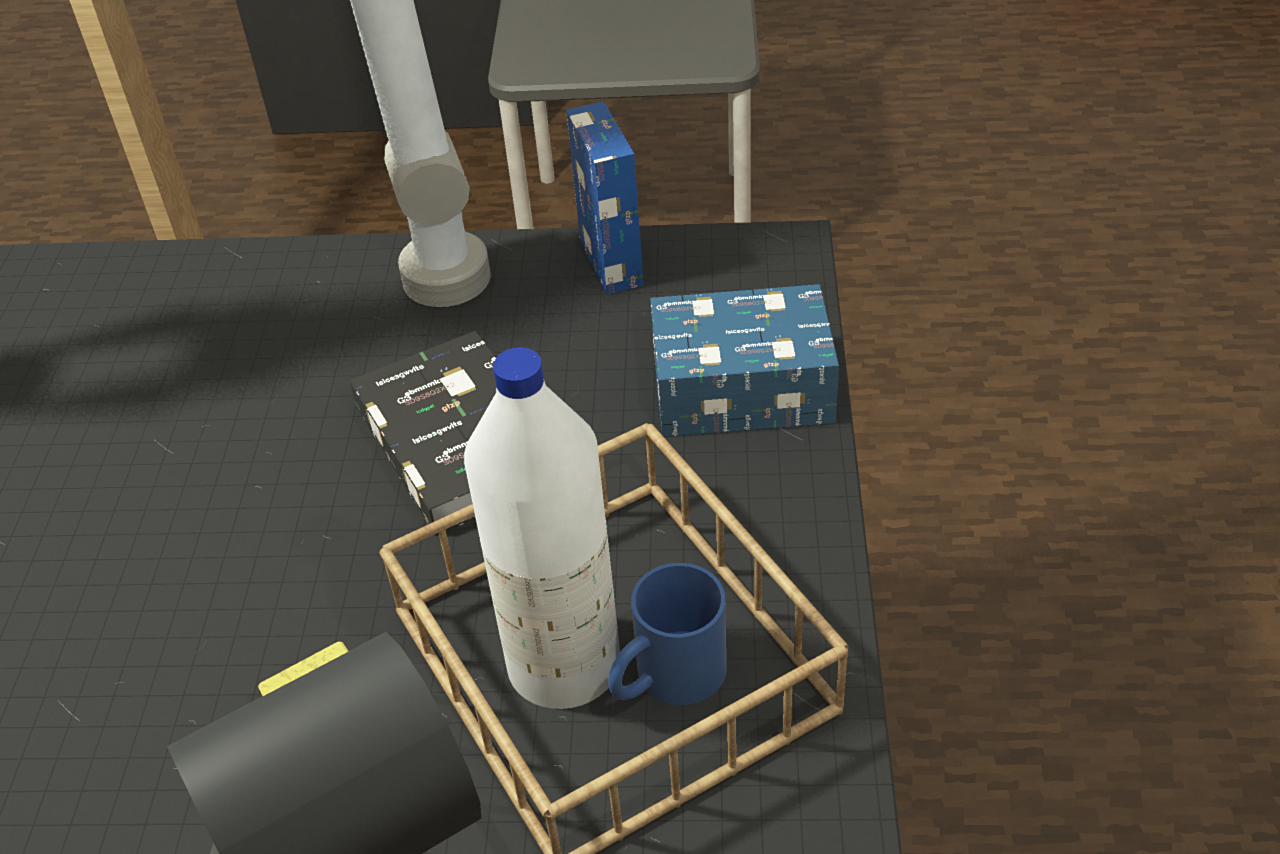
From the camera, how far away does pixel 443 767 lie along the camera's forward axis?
1.727 feet

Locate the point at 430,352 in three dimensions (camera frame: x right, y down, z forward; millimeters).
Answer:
(-192, -68, 1320)

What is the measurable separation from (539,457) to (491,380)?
0.393 metres

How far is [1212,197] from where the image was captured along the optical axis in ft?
9.009

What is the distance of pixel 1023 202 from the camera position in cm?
276.8

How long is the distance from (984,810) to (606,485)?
0.905 metres

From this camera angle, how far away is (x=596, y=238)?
139.3 cm

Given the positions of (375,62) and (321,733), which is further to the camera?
(375,62)

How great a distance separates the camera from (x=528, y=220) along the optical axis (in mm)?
2498

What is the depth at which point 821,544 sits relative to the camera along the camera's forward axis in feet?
3.864

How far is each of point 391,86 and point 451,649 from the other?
0.519 meters

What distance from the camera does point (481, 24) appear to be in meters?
2.880

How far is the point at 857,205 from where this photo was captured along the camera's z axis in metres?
2.790

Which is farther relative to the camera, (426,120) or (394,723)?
(426,120)

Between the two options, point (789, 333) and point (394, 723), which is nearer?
point (394, 723)

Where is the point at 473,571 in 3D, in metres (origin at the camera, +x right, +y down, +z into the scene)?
(-0.135, 0.117, 1.165)

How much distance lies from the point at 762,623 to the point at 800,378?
0.756ft

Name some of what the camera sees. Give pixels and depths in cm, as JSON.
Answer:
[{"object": "box", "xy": [744, 360], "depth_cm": 123.5}]
